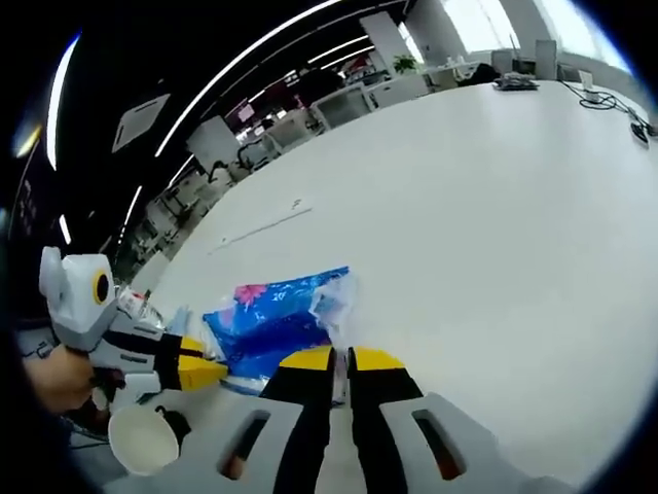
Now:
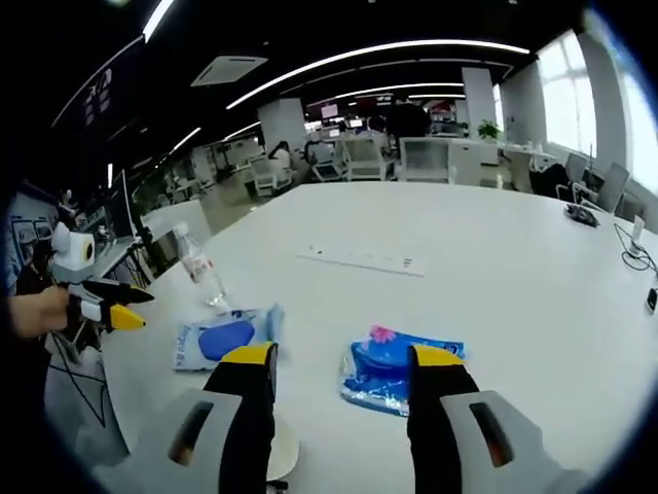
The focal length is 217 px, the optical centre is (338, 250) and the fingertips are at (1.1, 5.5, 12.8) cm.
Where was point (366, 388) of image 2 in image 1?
[239, 370]
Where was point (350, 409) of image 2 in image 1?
[231, 398]
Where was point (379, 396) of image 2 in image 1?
[255, 379]
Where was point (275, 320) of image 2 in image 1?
[179, 322]
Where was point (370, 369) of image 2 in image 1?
[240, 345]
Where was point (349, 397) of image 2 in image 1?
[227, 384]
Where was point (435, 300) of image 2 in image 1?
[320, 228]
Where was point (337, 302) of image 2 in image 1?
[229, 278]
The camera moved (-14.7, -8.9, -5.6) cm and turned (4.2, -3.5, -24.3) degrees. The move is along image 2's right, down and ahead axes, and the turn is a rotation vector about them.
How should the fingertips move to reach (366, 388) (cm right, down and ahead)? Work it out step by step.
Same point in image 1: (239, 370)
Lens distortion: too large to triangulate
Depth by eye ≈ 20.7 cm
Right of the camera ≈ 3.1 cm
Down from the camera ≈ 15.4 cm
From the fingertips = (right, down, depth) - fingertips = (3.1, 15.4, 20.7) - (1.1, 5.5, 12.8) = (2.0, 9.9, 7.9) cm
Would closing now pinch that exact spot? no
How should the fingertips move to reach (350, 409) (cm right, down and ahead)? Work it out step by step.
Same point in image 1: (231, 398)
Lens distortion: too large to triangulate
Depth by eye ≈ 19.6 cm
Right of the camera ≈ 1.3 cm
Down from the camera ≈ 17.7 cm
From the fingertips = (right, down, depth) - fingertips = (1.3, 17.7, 19.6) - (1.1, 5.5, 12.8) = (0.2, 12.2, 6.8) cm
Would closing now pinch that exact spot? no
